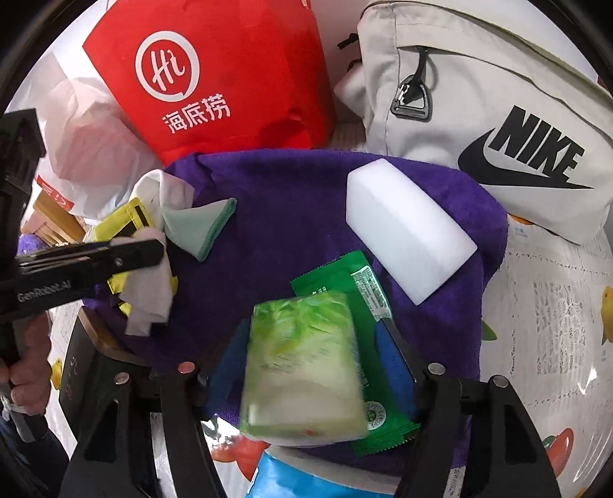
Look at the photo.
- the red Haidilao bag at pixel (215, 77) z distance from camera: 14.4 cm
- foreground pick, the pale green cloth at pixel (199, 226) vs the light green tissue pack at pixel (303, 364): the light green tissue pack
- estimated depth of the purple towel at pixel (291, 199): 20.7 cm
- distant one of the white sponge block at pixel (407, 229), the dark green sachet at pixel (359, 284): the dark green sachet
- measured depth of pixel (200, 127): 20.0 cm
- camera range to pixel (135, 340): 14.0 cm
